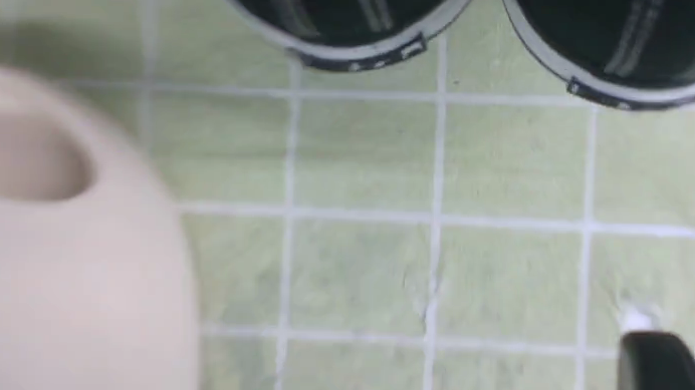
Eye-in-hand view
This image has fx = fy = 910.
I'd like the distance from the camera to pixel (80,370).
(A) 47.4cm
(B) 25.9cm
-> (B) 25.9cm
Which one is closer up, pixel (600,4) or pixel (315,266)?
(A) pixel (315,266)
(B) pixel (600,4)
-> (B) pixel (600,4)
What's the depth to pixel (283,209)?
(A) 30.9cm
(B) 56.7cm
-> (A) 30.9cm
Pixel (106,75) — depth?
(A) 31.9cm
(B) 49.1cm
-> (A) 31.9cm
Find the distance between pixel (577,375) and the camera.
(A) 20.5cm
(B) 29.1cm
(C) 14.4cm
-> (B) 29.1cm
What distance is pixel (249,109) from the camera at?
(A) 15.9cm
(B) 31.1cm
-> (B) 31.1cm
